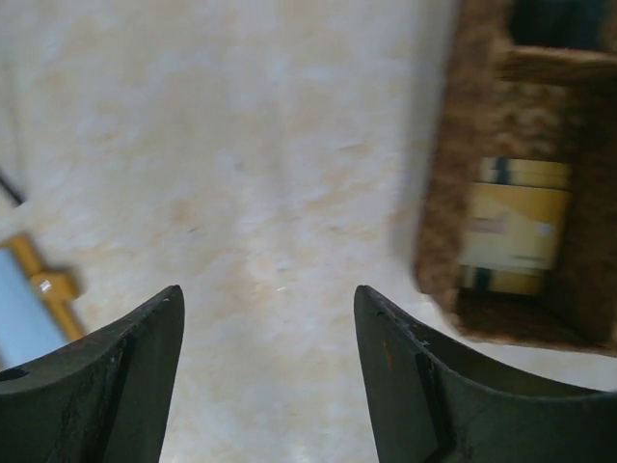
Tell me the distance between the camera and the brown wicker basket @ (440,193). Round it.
approx. 27 centimetres

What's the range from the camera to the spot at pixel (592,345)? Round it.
approx. 24 centimetres

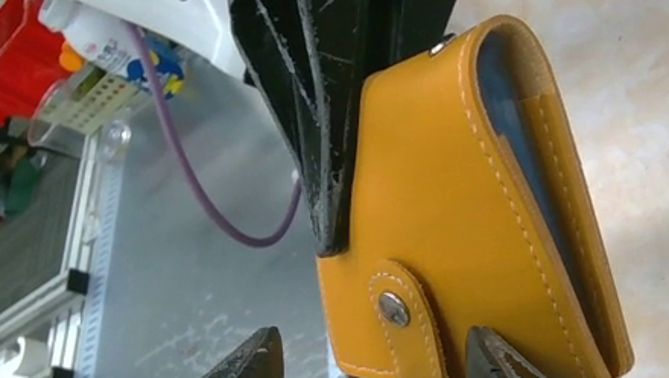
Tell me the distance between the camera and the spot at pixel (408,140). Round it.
approx. 14 centimetres

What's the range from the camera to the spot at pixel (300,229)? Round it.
approx. 55 centimetres

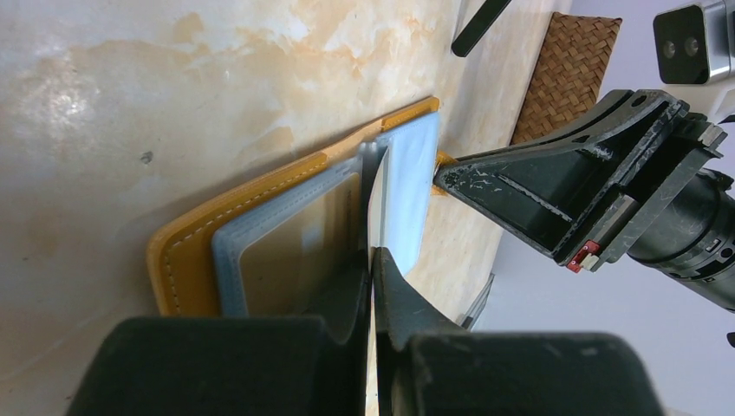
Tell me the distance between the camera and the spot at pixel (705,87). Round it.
approx. 20 centimetres

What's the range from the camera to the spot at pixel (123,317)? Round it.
approx. 8 centimetres

